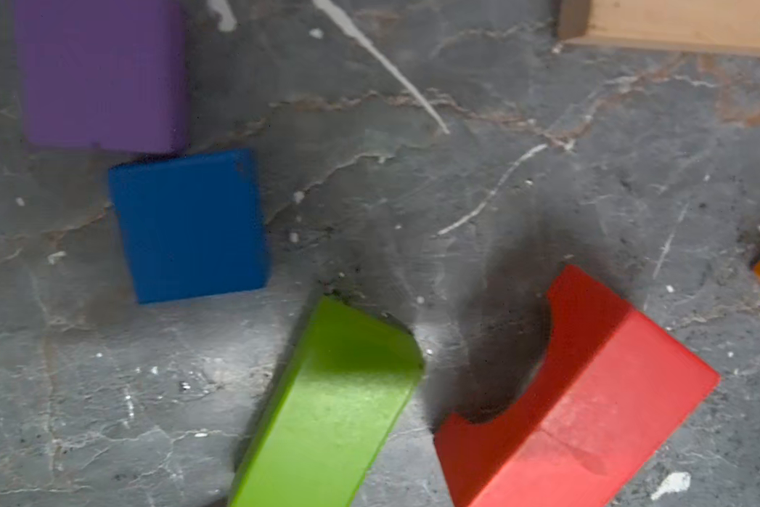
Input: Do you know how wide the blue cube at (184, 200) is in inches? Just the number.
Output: 1.2
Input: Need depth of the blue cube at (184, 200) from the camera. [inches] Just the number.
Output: 4.2
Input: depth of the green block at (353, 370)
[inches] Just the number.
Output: 4.7
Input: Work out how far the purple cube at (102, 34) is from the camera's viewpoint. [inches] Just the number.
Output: 3.8
